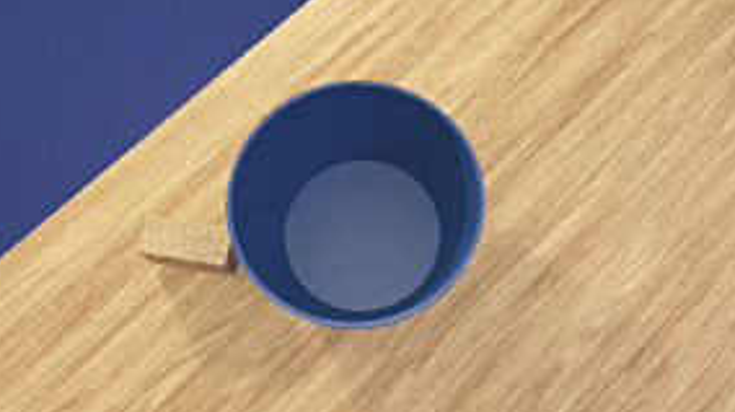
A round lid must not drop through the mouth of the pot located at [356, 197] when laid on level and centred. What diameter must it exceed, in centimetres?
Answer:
Around 16.8 cm
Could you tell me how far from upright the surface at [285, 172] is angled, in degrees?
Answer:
Around 17 deg
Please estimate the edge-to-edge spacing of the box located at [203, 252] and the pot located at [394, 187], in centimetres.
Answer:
Around 1.6 cm
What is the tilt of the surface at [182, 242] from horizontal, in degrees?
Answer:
Around 1 deg
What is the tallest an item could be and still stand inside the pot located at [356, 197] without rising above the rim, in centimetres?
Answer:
Around 9.5 cm
